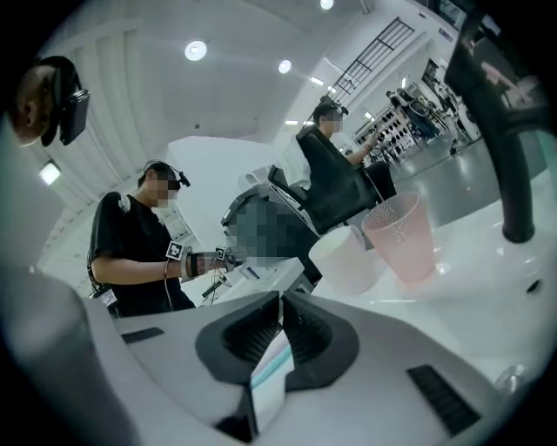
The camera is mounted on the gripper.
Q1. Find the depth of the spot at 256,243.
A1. 109.6 cm.

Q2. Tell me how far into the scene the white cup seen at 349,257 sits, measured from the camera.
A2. 17.3 cm.

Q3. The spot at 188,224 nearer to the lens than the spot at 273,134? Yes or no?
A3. Yes.

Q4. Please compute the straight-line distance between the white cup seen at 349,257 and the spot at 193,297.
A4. 458.1 cm.

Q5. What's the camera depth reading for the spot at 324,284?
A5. 26.8 cm.

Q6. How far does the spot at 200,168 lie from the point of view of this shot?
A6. 212.0 cm.

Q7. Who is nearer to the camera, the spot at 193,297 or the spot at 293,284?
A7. The spot at 293,284.

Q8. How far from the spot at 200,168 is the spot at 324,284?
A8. 273.5 cm.

